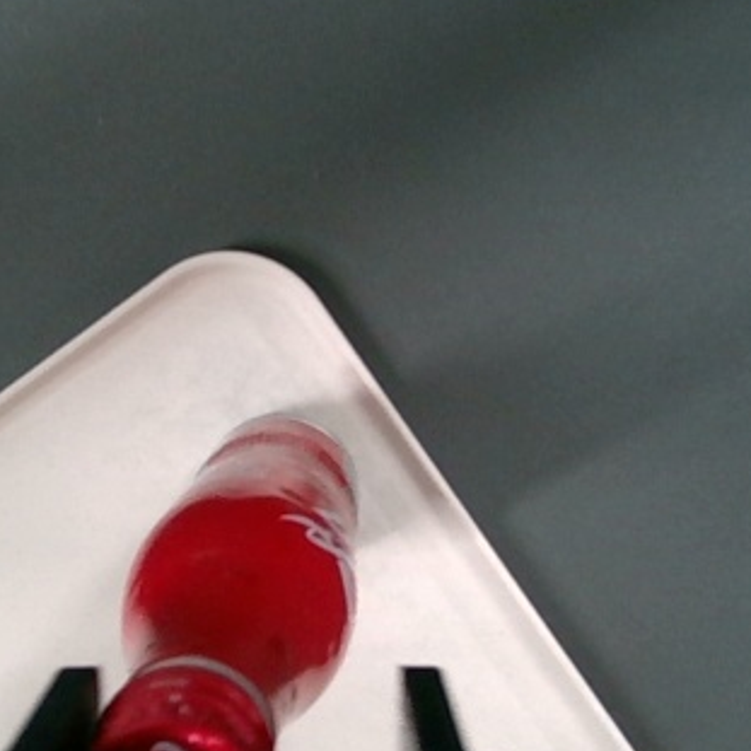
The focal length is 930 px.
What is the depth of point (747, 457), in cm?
30.2
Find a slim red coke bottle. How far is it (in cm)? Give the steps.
Position in the image: (240, 600)
Edges: (123, 626), (329, 678)
Size in pixels = √((329 − 123)² + (678 − 626)²) = 212 px
Actual size ≈ 4.3 cm
Depth = focal length × actual size ÷ size in pixels = 930 × 4.3 ÷ 212 = 18.9 cm
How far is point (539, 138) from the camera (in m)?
0.289
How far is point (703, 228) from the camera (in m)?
0.292
